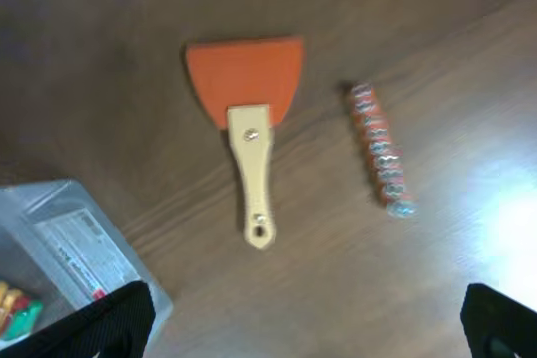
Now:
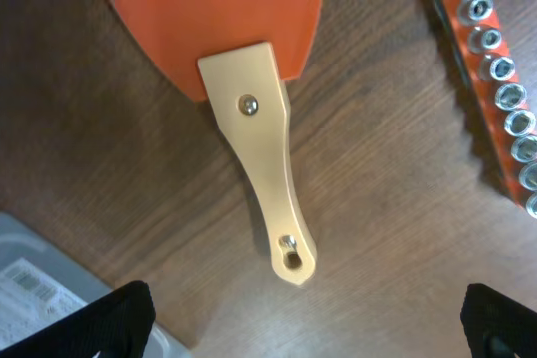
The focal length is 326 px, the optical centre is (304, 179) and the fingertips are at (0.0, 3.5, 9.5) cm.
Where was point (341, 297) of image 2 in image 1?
[286, 267]
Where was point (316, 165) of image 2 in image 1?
[281, 175]
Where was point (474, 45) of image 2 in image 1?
[363, 122]
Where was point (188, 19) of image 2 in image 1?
[227, 88]
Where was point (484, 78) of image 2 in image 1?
[367, 138]
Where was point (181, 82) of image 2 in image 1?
[215, 118]
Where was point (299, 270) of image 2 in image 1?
[262, 237]
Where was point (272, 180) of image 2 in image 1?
[256, 179]
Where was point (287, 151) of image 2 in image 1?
[268, 164]
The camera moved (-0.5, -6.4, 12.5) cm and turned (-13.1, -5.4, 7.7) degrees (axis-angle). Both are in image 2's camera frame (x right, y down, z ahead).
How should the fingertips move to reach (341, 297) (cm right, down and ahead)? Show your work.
Match in image 1: (286, 267)
Lens distortion: small
With the camera's turn undone = (286, 267) rotated by (13.1, 5.4, -7.7) degrees = (324, 190)
Parallax in y = 190 - 297 = -107 px
Pixels from centre = 190 - 179 = 11 px
Depth = (focal length * move down - pixels from centre * move ahead) / parallax = (326 * (-6.4) - 11 * 12.5) / (-107) = (-2086.4 - 137.5) / (-107) = -2223.9 / (-107) = 20.8 cm
Right of the camera = (x - centre x) * depth / focal length = (341 - 304) * 20.8 / 326 = 2.4 cm
Down from the camera = (y - centre y) * depth / focal length = (297 - 179) * 20.8 / 326 = 7.5 cm
From the fingertips = (right, down, depth) - fingertips = (2.4, 7.5, 20.8) - (0.0, 3.5, 9.5) = (2.4, 4.0, 11.3) cm
Between the fingers? no
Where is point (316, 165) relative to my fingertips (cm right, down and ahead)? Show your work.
Match in image 1: (281, 175)
Lens distortion: small
With the camera's turn undone = (281, 175) rotated by (13.1, 5.4, -7.7) degrees = (306, 100)
Parallax in y = 100 - 165 = -65 px
Pixels from centre = 100 - 179 = -79 px
Depth = (focal length * move down - pixels from centre * move ahead) / parallax = (326 * (-6.4) - (-79) * 12.5) / (-65) = (-2086.4 - (-987.5)) / (-65) = -1098.9 / (-65) = 16.9 cm
Right of the camera = (x - centre x) * depth / focal length = (316 - 304) * 16.9 / 326 = 0.6 cm
Down from the camera = (y - centre y) * depth / focal length = (165 - 179) * 16.9 / 326 = -0.7 cm
From the fingertips = (right, down, depth) - fingertips = (0.6, -0.7, 16.9) - (0.0, 3.5, 9.5) = (0.6, -4.2, 7.4) cm
Between the fingers? no
